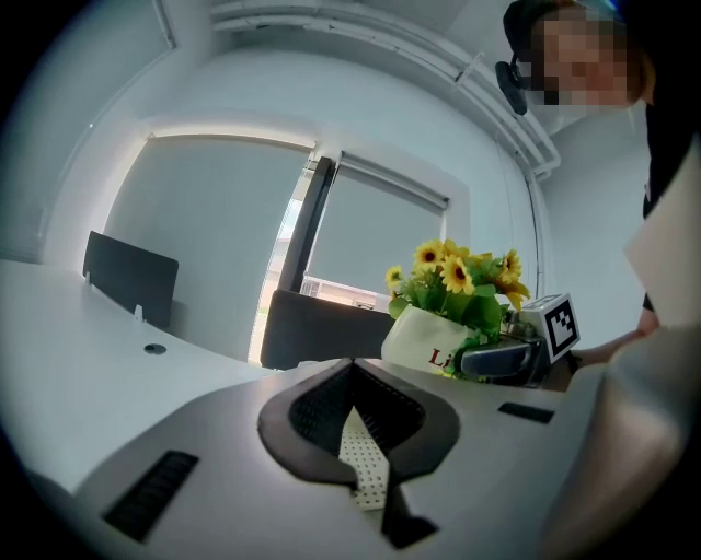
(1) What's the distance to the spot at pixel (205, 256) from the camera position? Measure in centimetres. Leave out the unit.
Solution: 58.5
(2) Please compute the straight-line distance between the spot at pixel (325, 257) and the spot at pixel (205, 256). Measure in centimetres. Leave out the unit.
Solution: 54.9
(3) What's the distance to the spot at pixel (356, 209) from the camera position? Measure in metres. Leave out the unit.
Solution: 0.817
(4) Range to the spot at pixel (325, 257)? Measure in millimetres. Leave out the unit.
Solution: 764
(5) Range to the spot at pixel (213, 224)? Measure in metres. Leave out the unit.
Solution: 0.600
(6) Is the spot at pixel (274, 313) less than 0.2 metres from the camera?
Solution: nope
